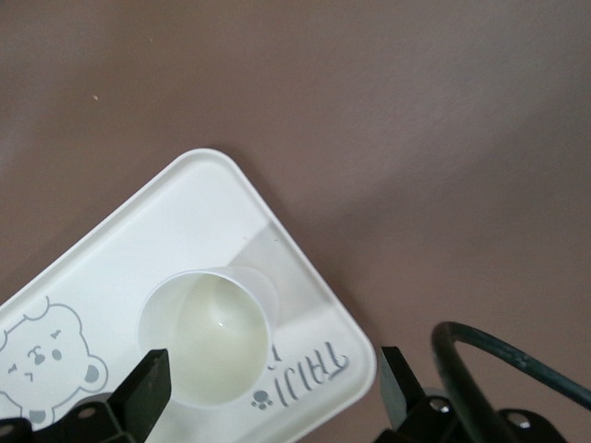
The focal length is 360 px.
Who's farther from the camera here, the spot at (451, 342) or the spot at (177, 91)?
spot at (177, 91)

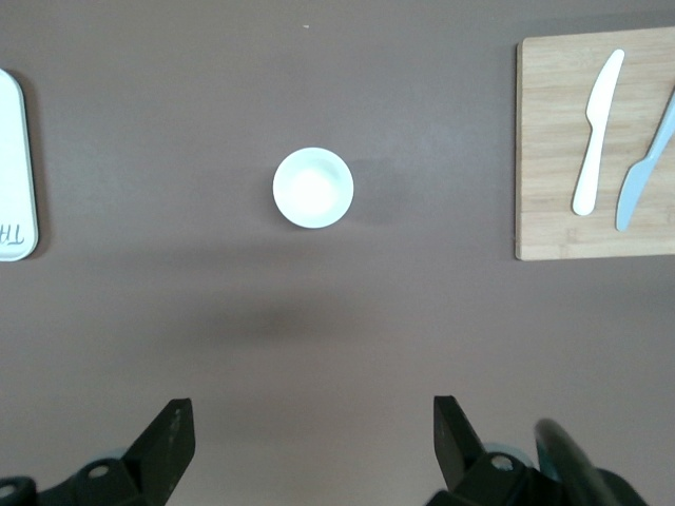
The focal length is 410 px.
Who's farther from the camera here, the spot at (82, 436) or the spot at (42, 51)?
spot at (82, 436)

